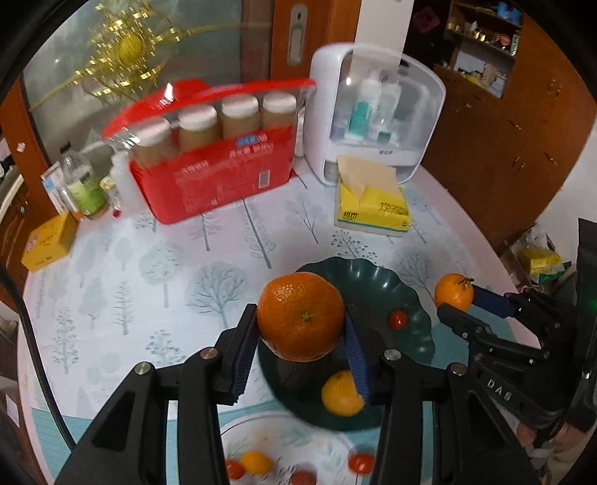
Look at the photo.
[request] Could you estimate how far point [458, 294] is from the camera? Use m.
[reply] 0.153
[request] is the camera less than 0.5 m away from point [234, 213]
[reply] yes
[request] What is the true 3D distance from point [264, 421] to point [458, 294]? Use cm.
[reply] 25.1
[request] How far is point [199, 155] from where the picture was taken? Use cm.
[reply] 28.6
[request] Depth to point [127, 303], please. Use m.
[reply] 0.282
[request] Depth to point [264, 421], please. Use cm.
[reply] 22.0
